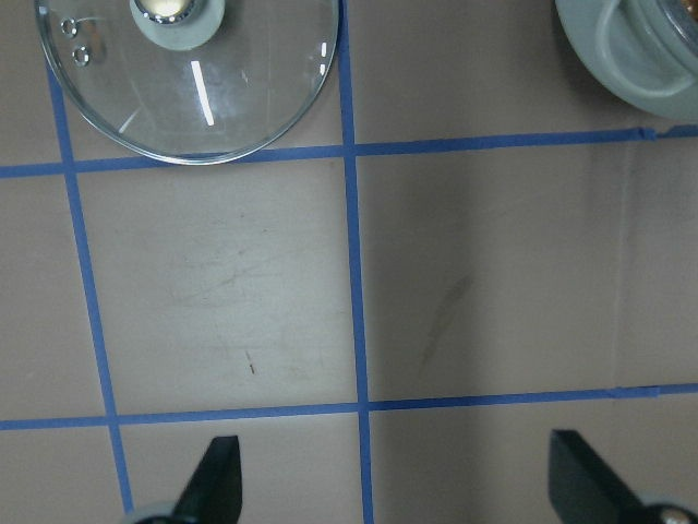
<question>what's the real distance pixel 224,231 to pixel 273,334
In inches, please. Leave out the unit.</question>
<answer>4.0</answer>
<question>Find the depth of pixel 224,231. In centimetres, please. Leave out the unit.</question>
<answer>43.9</answer>
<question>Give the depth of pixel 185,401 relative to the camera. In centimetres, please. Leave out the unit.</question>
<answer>47.4</answer>
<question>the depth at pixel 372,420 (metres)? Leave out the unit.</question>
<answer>0.480</answer>
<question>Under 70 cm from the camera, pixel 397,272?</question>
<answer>Yes</answer>
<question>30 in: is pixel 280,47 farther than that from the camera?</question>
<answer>No</answer>
